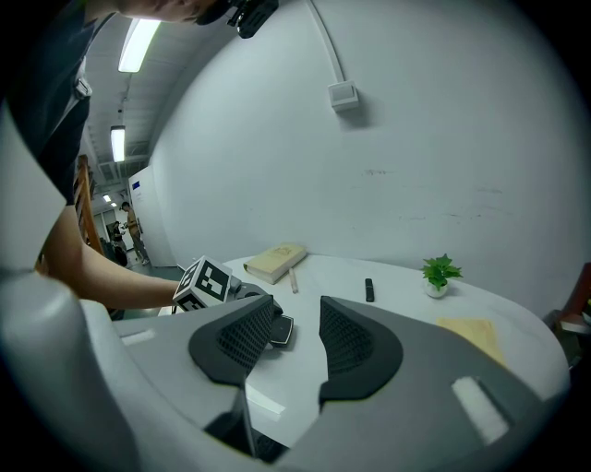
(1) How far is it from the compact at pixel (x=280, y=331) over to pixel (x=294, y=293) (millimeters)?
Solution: 154
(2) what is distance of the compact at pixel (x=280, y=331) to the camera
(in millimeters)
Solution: 238
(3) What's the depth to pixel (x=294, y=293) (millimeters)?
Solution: 390
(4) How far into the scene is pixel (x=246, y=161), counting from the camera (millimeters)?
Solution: 632
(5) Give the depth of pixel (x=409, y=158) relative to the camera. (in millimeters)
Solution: 333
